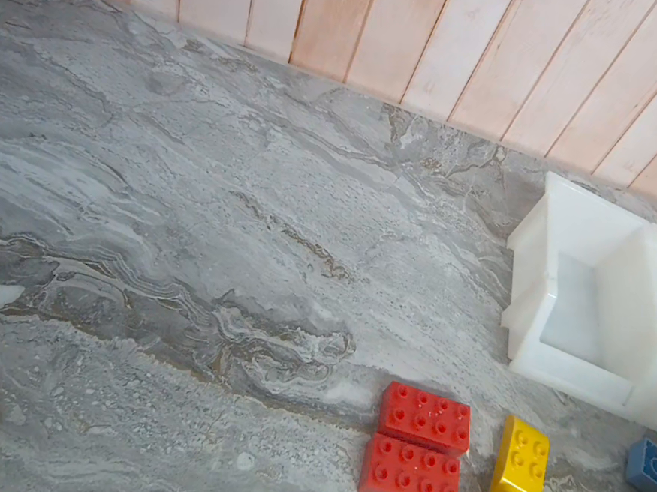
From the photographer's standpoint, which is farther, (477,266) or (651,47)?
(651,47)

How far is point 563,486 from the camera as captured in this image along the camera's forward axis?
1.224 ft

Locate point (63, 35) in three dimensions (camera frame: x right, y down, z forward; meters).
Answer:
(-0.228, -0.176, 0.497)

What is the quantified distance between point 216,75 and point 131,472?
1.124 ft

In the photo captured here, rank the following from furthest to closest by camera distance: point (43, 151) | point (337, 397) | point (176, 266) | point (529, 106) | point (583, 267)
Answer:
point (529, 106) > point (583, 267) > point (43, 151) > point (176, 266) > point (337, 397)

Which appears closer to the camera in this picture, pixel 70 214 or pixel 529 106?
pixel 70 214

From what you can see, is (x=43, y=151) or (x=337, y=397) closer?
(x=337, y=397)

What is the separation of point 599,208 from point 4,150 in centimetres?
49.7

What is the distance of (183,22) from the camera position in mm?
579

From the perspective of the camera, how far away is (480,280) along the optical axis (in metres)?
0.463

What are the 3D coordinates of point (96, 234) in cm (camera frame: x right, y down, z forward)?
(-15.9, -0.8, 39.8)

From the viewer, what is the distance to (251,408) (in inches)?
13.94

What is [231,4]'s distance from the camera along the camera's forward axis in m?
0.558

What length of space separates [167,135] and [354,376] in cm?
25.0

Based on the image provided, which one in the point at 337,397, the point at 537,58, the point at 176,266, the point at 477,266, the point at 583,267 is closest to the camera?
the point at 337,397

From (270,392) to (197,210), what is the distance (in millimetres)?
152

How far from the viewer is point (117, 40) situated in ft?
1.680

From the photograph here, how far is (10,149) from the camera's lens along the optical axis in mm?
418

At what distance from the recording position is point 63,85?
0.465 meters

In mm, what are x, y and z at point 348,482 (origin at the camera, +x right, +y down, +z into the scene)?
(16, 146, 342)

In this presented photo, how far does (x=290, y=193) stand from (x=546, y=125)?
0.360 metres

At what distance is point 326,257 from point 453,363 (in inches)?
5.27

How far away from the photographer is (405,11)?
21.03 inches
